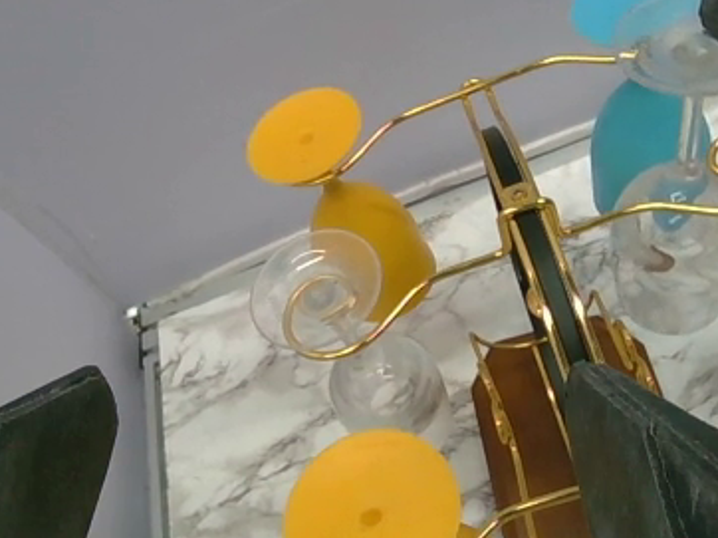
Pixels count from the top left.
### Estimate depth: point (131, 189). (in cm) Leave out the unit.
71.0

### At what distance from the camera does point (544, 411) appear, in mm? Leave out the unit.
579

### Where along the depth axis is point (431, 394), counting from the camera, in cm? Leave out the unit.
46.5

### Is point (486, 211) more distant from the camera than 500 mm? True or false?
True

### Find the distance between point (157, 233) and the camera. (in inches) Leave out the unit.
29.8

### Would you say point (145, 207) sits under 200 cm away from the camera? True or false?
True

